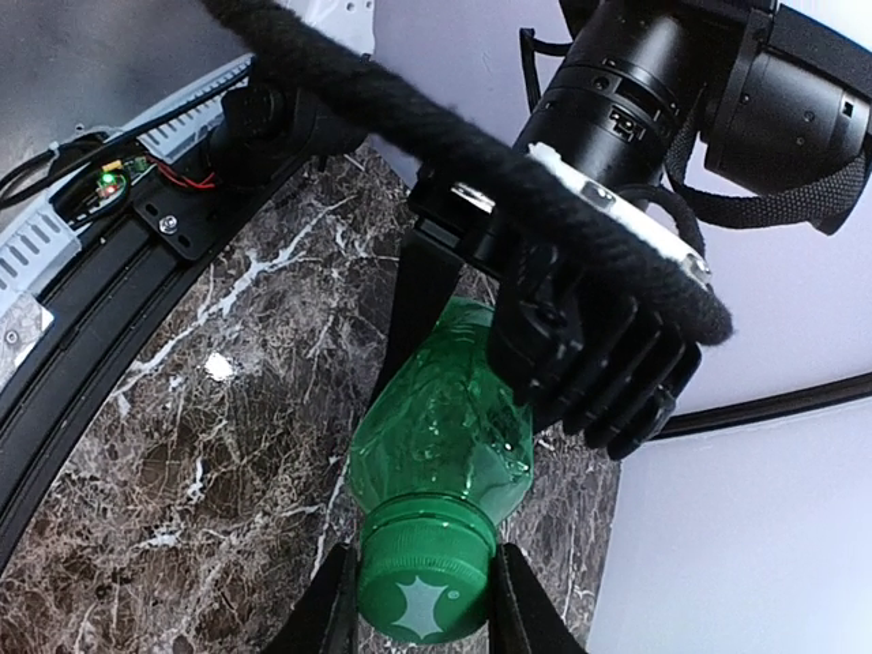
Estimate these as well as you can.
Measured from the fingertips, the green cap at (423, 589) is 1.2 cm away.
